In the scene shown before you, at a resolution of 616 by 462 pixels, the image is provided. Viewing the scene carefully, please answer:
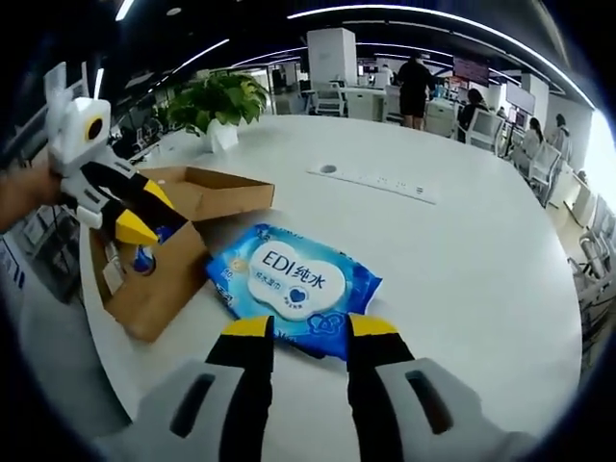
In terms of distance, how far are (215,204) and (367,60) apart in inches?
276.83

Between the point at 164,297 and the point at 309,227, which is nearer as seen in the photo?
the point at 164,297

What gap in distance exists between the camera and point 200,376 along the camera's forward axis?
0.049 metres

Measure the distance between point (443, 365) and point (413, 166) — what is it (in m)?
0.458

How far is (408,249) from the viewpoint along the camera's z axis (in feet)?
0.868

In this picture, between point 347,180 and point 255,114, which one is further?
point 255,114

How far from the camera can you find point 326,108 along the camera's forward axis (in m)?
2.803

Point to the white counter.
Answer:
[482,269]

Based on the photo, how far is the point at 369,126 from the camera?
760mm

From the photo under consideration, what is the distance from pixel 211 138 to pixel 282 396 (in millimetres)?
742

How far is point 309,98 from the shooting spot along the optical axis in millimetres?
3148

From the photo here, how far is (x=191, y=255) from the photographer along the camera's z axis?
0.216 metres

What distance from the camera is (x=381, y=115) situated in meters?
2.696

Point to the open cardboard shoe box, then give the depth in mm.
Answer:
[159, 280], 178 mm

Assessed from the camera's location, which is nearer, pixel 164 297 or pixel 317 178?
pixel 164 297

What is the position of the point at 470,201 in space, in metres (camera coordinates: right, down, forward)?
(0.355, -0.057, 0.338)

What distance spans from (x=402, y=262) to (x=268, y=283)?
0.579 feet

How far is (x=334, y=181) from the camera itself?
418 mm

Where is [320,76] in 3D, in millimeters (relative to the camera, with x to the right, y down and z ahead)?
(331, -3980, 4256)
